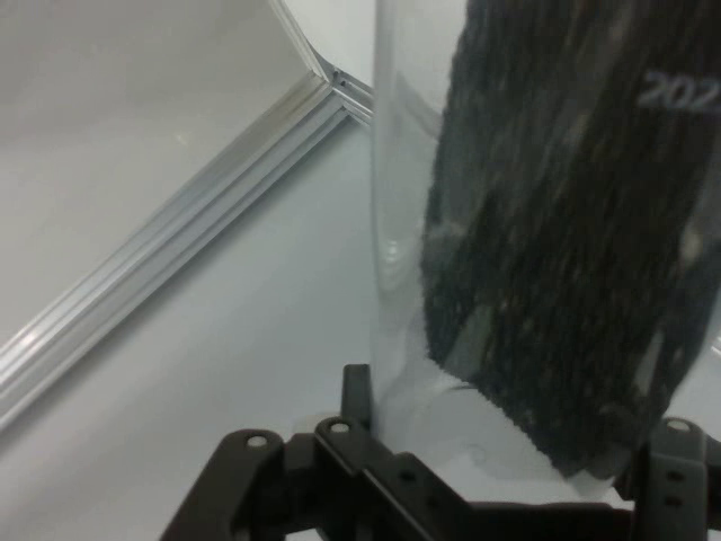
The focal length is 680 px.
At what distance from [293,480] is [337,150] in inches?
33.99

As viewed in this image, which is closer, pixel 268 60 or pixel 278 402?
pixel 278 402

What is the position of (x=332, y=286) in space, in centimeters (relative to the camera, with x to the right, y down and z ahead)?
(-3.5, 2.1, 83.4)

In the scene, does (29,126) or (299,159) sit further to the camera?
(29,126)

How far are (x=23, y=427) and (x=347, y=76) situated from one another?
2.139 feet

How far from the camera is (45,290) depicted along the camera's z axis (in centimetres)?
104.0

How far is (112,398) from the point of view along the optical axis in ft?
2.914

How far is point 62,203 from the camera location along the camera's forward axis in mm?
1112

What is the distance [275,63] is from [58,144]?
1.282 ft

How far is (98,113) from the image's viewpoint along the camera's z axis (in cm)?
120.5

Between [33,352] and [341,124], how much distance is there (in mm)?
522

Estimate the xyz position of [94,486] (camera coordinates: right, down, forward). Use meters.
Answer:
(-0.320, 0.260, 0.825)

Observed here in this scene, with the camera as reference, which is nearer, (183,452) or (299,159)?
(183,452)

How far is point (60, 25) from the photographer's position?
1.196 m

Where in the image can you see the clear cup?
[540,249]

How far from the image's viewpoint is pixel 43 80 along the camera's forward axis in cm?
122.7

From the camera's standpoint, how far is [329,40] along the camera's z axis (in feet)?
2.222

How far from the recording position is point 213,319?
88.9 cm
